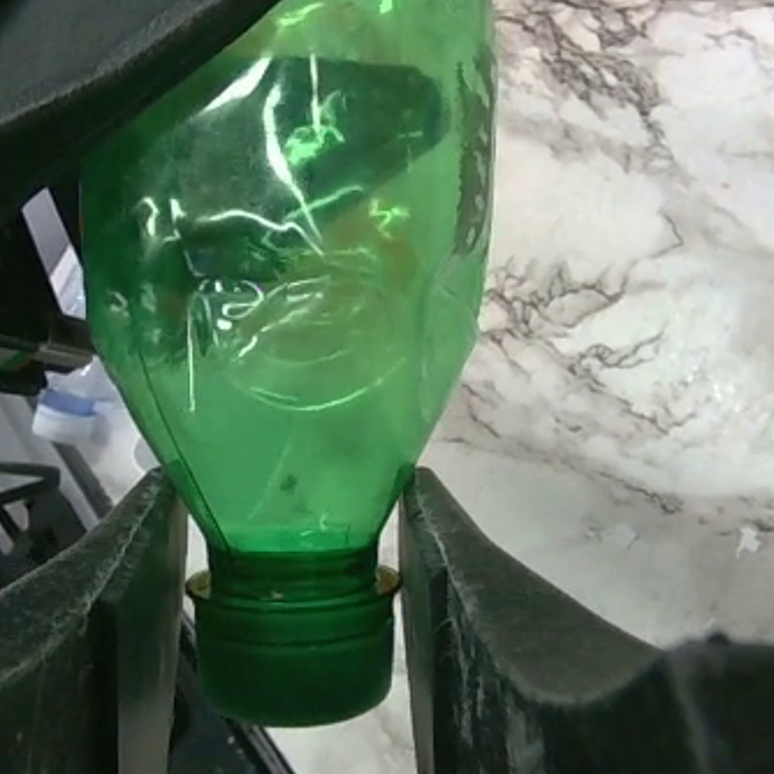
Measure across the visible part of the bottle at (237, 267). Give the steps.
Real span ≈ 6.0 cm
Edge pixels: (86, 267), (483, 267)
Span in the image = 483 − 86 = 397 px
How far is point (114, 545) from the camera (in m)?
0.110
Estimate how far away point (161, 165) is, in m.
0.125
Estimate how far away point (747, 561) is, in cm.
27.3
